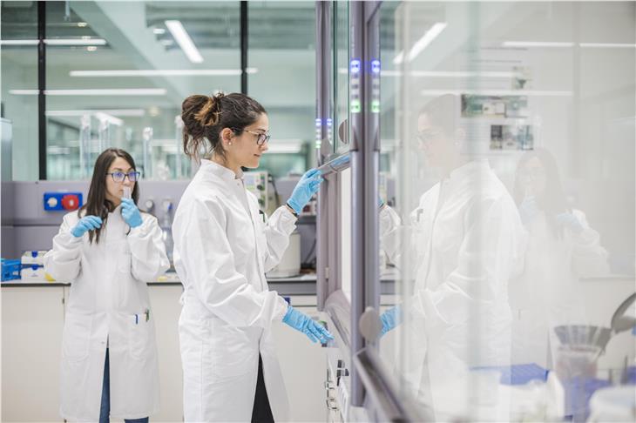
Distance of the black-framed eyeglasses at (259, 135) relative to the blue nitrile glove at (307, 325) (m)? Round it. 0.7 m
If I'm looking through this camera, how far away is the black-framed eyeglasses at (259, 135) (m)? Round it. 3.1 m
